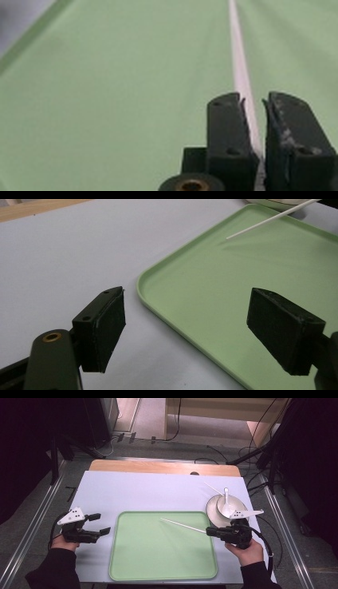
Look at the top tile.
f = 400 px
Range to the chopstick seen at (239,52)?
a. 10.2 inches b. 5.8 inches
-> a.
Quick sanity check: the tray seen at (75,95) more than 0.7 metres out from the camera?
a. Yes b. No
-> b.
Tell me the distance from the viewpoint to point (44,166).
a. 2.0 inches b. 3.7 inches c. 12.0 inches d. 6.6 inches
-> c.
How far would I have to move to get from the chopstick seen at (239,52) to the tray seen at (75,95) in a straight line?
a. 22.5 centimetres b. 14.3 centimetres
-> b.
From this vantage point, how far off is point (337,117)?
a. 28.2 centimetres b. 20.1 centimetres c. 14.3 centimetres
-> b.
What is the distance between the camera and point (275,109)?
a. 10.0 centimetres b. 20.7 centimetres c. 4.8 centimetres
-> a.
